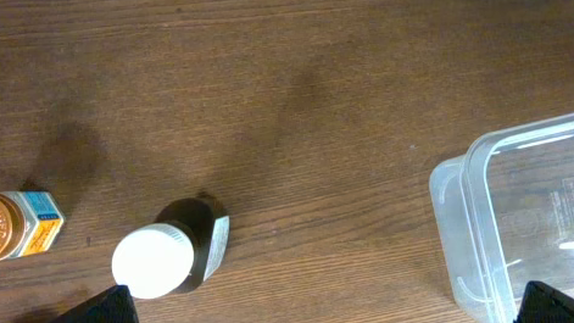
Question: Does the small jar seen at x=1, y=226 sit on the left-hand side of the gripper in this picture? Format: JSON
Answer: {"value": true}

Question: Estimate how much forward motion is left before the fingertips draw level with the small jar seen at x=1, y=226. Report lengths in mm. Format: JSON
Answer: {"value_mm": 108}

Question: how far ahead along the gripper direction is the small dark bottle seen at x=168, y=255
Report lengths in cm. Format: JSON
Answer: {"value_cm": 6.2}

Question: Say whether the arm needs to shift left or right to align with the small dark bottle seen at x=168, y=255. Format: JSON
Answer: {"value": "left"}

